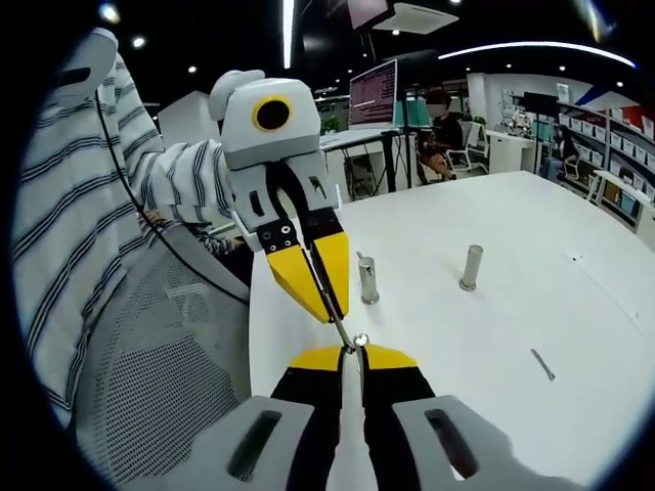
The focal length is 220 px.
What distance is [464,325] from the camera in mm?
223

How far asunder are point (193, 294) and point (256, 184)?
0.201m

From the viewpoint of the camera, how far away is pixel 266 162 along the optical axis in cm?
15.1

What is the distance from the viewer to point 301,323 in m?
0.273

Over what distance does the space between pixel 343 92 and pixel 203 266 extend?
19.684ft

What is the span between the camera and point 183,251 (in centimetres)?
25.3

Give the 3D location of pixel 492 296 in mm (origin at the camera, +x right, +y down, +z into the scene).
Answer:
(211, 64, 247)

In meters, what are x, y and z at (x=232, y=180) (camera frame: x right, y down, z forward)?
(-0.081, -0.052, 0.141)

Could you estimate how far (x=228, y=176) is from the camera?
0.142m

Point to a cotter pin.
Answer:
(343, 332)

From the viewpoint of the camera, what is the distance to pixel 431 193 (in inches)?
22.25

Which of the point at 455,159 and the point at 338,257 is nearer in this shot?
the point at 338,257

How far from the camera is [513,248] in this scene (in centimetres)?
31.7

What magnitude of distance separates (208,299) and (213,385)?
4.80 inches

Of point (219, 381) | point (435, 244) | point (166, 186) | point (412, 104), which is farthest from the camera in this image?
point (412, 104)

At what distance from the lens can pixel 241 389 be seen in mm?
216

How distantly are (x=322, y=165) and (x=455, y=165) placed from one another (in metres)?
2.473

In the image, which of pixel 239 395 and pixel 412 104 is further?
pixel 412 104
